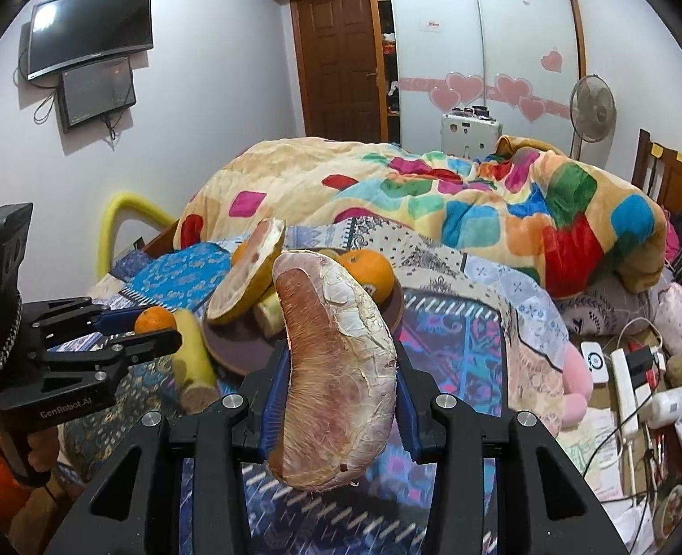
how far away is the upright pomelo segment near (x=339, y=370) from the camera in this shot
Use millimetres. 93mm
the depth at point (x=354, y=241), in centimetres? 43.6cm
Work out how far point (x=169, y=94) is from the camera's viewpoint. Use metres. 1.099m
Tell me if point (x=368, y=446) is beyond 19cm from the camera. no
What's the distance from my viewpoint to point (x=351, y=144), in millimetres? 948mm
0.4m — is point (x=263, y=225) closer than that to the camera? yes
